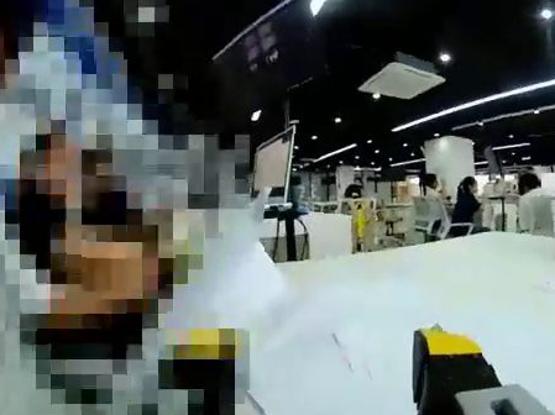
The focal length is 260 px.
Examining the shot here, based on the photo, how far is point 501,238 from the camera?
653mm

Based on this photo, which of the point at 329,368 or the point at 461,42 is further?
the point at 461,42

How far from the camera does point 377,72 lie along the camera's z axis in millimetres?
2855

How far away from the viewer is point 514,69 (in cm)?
213.6

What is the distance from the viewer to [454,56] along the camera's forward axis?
95.11 inches

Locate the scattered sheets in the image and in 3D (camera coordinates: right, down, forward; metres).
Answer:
[324,385], at (0.033, 0.149, 0.177)

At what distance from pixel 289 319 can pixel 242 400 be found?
162 millimetres

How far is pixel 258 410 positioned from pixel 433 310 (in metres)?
0.260

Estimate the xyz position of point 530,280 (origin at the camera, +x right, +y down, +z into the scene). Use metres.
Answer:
(0.441, 0.132, 0.281)

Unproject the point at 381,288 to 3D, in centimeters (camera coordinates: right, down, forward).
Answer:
(17.2, 13.8, 39.9)

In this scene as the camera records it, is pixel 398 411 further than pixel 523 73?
No

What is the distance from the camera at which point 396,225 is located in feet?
14.542

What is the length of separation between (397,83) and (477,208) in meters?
2.035

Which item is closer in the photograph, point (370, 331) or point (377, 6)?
point (370, 331)

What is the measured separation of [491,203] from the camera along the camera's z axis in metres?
2.742

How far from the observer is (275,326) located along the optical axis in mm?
299

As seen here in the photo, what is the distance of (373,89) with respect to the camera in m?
3.336

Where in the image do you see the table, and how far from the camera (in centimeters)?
(485, 299), 27.4 centimeters

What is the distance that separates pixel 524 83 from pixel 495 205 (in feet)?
7.106
